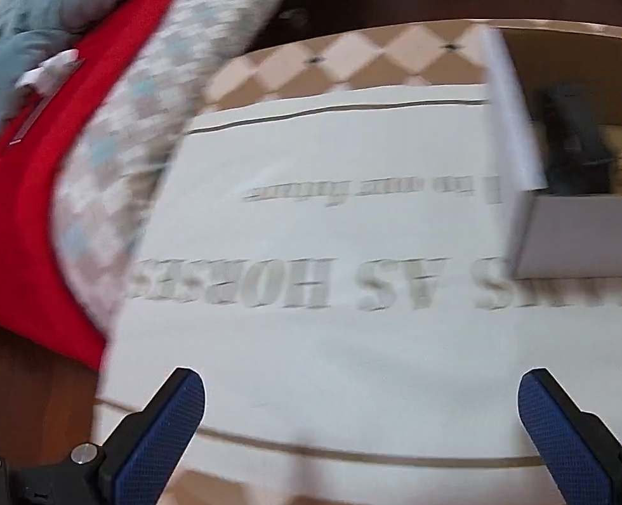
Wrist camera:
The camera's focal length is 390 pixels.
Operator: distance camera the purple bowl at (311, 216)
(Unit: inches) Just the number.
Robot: not visible
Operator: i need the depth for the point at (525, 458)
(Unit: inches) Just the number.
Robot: 5.3
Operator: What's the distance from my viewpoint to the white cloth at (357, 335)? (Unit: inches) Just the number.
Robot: 7.4
